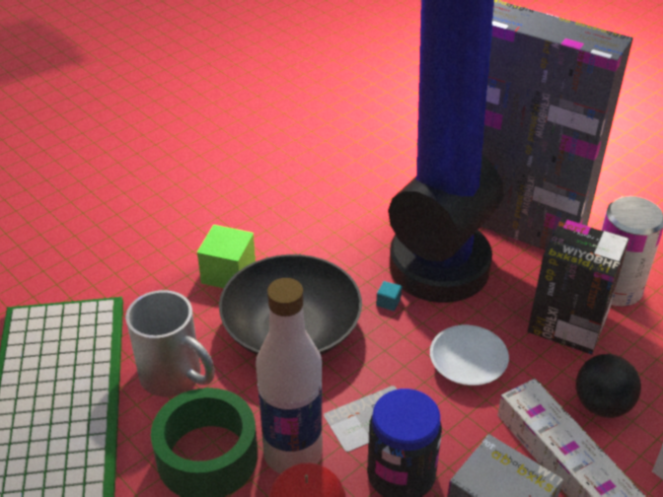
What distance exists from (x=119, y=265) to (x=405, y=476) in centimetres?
47.3

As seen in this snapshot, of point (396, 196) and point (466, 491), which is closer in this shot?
point (466, 491)

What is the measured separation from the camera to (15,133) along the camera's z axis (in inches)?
53.57

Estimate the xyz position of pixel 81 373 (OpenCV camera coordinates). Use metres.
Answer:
(-0.267, 0.133, 1.013)

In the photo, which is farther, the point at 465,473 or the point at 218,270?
the point at 218,270

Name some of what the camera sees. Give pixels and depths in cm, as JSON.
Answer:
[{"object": "jar", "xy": [404, 444], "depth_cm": 84.9}, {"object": "bowl", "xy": [321, 301], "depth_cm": 110.4}, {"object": "cube", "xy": [389, 296], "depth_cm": 108.8}]

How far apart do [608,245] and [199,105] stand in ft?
2.222

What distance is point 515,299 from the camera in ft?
3.661

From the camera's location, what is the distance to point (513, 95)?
41.93 inches

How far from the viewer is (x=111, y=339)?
1.052 m

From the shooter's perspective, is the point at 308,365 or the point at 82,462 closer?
the point at 308,365

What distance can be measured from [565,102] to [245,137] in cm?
49.9

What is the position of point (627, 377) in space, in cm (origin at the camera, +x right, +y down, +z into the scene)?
(30.1, 13.1, 94.8)

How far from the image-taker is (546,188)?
3.674 feet

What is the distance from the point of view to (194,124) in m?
1.378

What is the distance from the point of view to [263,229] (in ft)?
3.966

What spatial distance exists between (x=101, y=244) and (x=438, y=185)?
44.1 centimetres

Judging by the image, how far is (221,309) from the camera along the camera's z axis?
3.436ft
